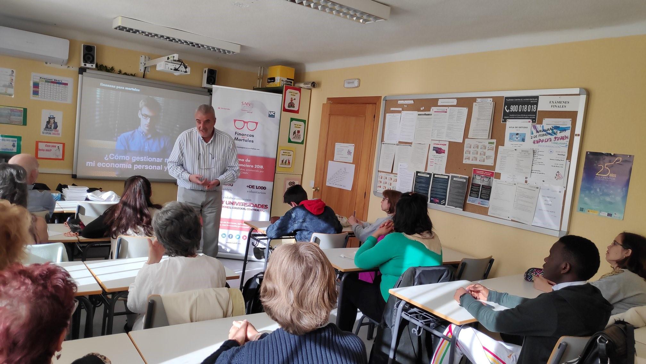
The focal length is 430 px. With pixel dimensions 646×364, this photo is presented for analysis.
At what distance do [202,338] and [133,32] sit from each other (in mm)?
4488

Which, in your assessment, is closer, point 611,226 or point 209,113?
point 611,226

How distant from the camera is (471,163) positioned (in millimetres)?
4078

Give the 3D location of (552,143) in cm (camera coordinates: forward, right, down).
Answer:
(348, 187, -31)

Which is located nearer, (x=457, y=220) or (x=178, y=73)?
(x=457, y=220)

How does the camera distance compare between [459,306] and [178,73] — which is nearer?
[459,306]

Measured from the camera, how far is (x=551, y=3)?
2.90m

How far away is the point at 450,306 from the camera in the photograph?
235cm

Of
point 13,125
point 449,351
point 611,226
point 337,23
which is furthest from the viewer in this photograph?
point 13,125

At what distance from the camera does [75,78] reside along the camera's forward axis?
567 centimetres

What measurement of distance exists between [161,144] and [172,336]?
16.4 ft

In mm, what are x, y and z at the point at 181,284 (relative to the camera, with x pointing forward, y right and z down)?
(2029, -670, 484)

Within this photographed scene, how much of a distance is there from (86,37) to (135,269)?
452cm

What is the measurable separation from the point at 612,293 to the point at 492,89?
208cm

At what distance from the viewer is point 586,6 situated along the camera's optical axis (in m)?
2.88

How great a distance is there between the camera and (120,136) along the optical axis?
595cm

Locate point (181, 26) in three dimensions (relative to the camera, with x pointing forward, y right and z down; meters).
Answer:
(4.78, -1.58, -1.74)

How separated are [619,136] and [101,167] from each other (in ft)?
19.4

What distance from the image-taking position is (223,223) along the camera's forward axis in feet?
18.4

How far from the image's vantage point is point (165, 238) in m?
2.16

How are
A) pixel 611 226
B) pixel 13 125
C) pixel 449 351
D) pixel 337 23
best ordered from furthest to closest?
pixel 13 125
pixel 337 23
pixel 611 226
pixel 449 351

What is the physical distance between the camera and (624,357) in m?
1.55

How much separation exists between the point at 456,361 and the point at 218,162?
9.75ft
